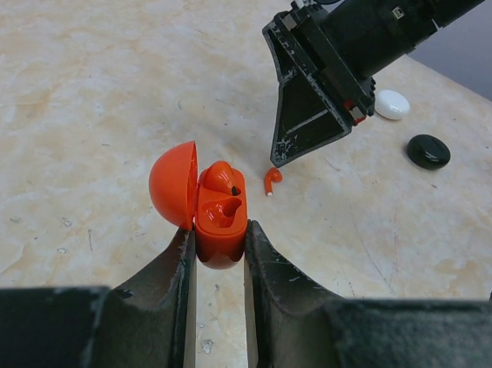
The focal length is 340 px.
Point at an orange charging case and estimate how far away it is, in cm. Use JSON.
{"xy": [185, 200], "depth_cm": 12.0}
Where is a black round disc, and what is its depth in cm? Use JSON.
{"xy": [428, 152], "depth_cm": 39.4}
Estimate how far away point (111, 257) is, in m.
0.263
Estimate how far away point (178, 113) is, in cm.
37.9
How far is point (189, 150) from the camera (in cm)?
13.6
